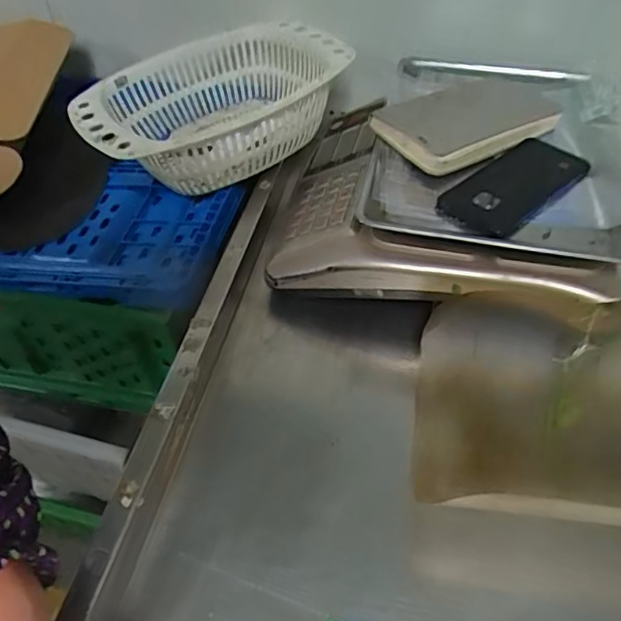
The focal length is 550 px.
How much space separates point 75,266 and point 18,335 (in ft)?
0.444

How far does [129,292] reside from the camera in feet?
1.785

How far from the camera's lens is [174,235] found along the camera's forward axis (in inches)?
23.24

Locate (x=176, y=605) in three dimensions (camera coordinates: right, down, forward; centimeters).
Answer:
(-9.2, 20.4, 38.0)

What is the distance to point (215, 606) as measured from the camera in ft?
1.243

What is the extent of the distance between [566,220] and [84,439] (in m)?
0.601

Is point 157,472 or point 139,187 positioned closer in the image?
point 157,472

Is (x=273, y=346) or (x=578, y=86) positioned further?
(x=578, y=86)

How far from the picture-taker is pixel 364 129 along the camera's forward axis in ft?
2.198

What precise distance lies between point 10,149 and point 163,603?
1.599 ft

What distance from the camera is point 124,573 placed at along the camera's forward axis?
0.394m

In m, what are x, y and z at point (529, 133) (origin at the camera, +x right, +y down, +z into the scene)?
(0.227, -0.183, 0.570)

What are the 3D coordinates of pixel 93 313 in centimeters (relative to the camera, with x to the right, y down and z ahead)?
(-22.5, 0.3, 56.9)

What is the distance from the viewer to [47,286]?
0.568 meters

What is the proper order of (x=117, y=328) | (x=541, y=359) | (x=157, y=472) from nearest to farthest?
(x=157, y=472)
(x=541, y=359)
(x=117, y=328)

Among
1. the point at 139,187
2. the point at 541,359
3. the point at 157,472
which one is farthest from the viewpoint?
the point at 139,187

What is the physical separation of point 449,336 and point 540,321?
0.084 m

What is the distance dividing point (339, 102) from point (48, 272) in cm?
45.3

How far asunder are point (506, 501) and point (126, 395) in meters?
0.488

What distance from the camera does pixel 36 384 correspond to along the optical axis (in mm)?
710

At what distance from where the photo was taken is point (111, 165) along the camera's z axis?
65.9cm

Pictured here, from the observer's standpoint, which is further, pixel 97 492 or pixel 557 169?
pixel 97 492

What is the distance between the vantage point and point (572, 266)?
48.7 centimetres
